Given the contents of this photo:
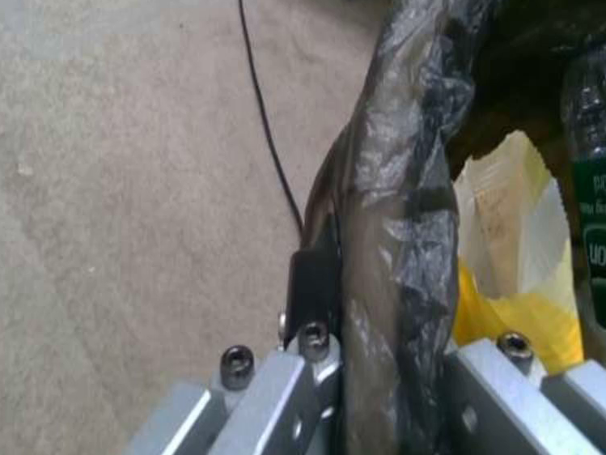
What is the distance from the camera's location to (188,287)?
0.497 metres

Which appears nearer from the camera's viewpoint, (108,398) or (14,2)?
(108,398)

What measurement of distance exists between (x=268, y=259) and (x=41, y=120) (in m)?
0.375

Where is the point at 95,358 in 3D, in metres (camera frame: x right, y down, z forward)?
(-0.231, 0.109, 0.440)

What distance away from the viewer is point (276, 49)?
0.735m

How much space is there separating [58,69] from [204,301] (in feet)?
1.323

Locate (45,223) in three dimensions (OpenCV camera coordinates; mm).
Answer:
(-332, -4, 510)

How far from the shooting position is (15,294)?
46.3cm

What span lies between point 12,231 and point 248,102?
0.358 m

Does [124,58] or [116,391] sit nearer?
[116,391]

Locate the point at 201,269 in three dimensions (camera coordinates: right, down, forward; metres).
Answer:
(-0.132, 0.040, 0.510)

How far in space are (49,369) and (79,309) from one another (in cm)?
5.7

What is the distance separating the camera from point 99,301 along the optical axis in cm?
47.2

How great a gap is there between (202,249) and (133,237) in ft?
0.297

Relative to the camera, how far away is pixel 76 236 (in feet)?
1.670

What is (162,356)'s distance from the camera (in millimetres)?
453

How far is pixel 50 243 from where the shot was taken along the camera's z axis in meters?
0.498

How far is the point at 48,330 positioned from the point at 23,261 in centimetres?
8.4

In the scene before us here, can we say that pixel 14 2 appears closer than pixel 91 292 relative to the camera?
No

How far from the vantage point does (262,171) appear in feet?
1.988

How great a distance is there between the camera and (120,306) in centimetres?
47.3
